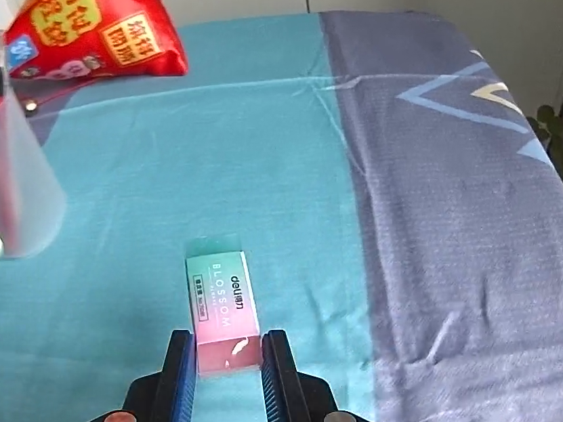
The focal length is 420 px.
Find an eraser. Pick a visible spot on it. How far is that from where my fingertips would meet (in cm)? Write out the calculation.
Where the fingertips would meet: pixel (231, 350), depth ≈ 12.9 cm
Eraser: pixel (222, 306), depth ≈ 12.5 cm
Forward = object depth - fingertip depth = 12.5 - 12.9 = -0.4 cm
Right of the fingertips ≈ -0.3 cm
Down from the fingertips ≈ -1.5 cm
Total distance = sqrt(forward^2 + right^2 + down^2) = sqrt((-0.4)^2 + (-0.3)^2 + (-1.5)^2) = 1.6 cm
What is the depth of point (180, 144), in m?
0.30
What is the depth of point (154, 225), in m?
0.25
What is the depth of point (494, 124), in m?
0.26
